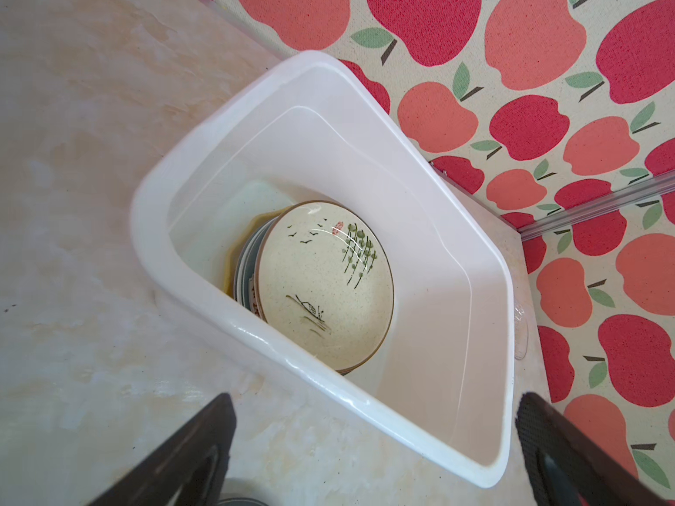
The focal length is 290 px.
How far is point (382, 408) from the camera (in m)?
0.183
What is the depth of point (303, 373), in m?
0.159
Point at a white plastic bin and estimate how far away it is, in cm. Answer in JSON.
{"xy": [303, 139], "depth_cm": 31.1}
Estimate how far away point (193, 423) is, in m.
0.079
